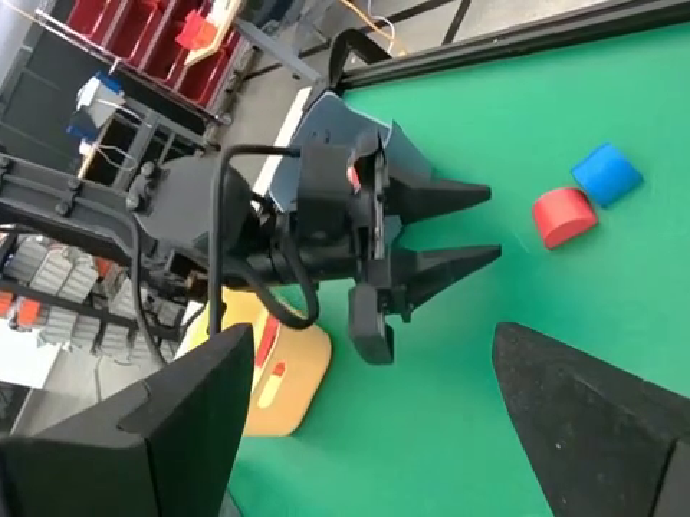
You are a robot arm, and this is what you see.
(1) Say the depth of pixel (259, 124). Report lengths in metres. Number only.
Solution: 3.377
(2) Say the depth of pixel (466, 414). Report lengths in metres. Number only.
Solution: 0.343
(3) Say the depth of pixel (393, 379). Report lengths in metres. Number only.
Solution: 0.411
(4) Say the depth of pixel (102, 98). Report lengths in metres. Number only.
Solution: 3.430
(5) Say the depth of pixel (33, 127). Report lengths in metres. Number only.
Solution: 3.446
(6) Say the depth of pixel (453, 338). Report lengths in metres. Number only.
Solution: 0.379
